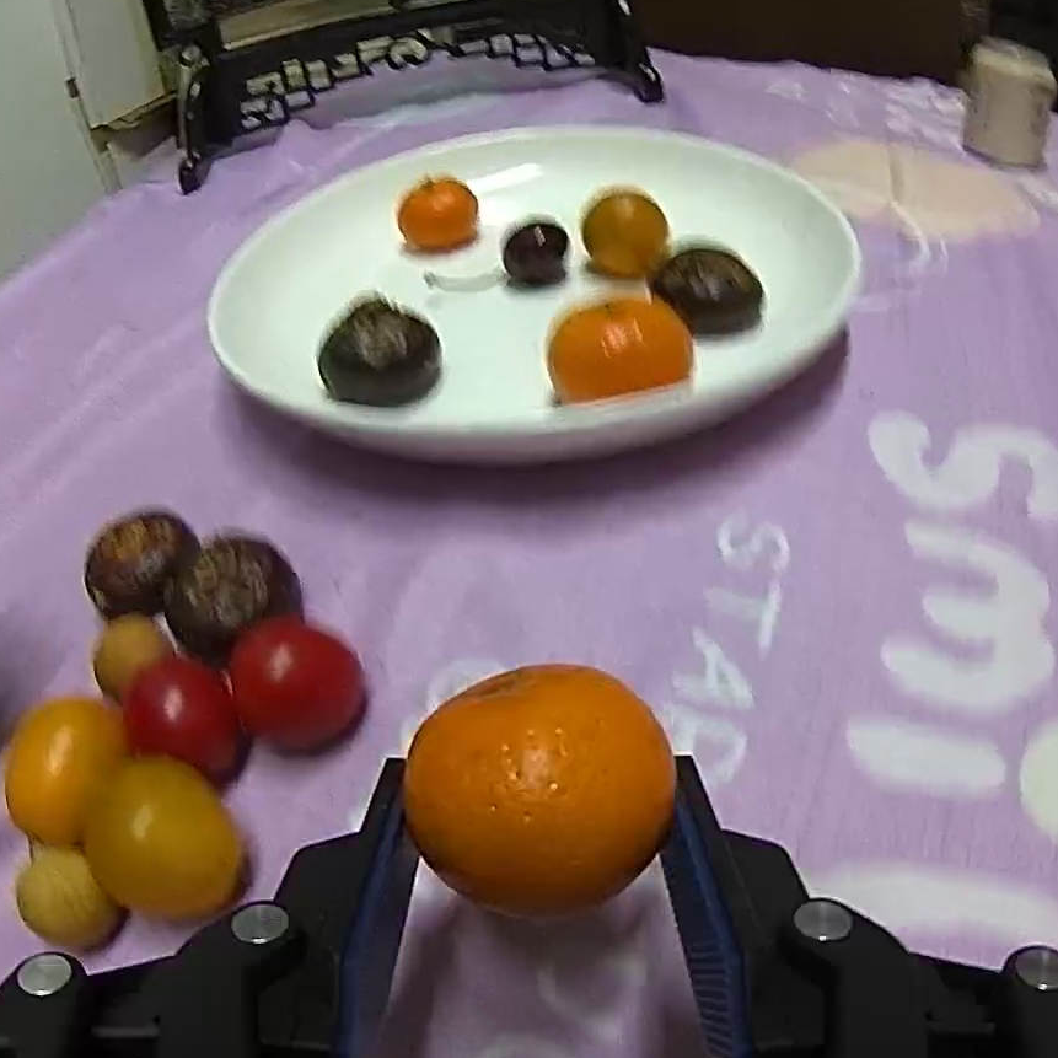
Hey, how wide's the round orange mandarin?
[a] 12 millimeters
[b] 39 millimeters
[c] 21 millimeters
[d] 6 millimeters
b
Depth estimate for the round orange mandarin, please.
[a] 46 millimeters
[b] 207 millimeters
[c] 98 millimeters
c
